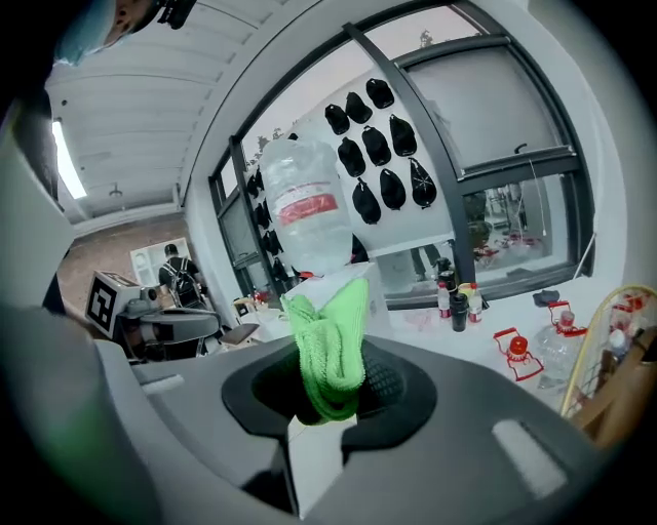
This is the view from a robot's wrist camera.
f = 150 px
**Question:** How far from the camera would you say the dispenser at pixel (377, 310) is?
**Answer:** Around 532 millimetres.

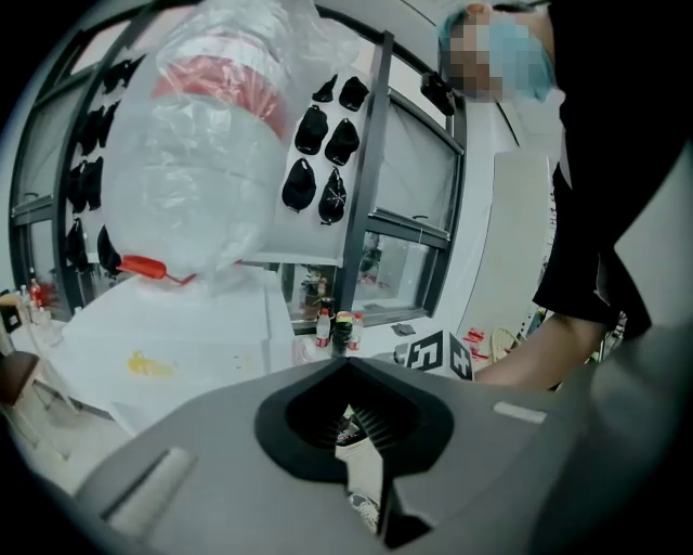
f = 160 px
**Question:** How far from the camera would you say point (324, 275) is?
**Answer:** Around 944 millimetres.

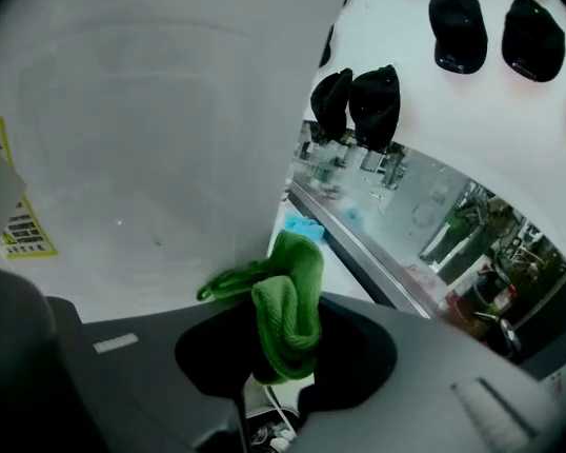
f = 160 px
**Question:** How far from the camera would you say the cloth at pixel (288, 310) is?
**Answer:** Around 81 millimetres.

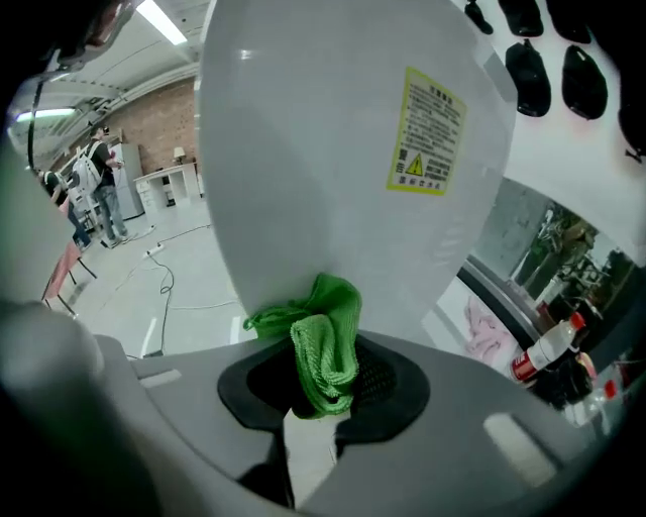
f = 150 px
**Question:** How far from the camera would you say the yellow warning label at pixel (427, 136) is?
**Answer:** Around 63 millimetres.

